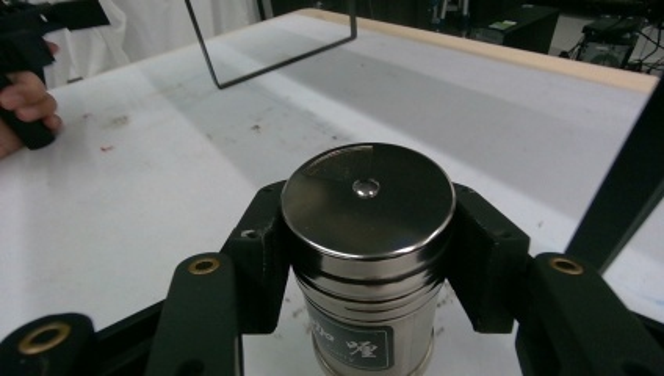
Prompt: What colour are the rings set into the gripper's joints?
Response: The rings are a brassy gold colour.

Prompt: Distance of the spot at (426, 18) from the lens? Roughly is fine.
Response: 2029mm.

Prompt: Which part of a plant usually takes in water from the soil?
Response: The roots

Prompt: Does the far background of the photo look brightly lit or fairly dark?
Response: The far background looks fairly dark, especially toward the upper right.

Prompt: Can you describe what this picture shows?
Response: A gripper's two jaws hold a shiny metal canister with a round lid over a pale tabletop, with a thin dark frame standing further back and a hand holding a dark device at the left.

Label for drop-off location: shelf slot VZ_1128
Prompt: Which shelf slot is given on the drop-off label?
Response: The drop-off label gives shelf slot VZ_1128.

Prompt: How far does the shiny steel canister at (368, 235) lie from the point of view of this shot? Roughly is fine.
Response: 58mm.

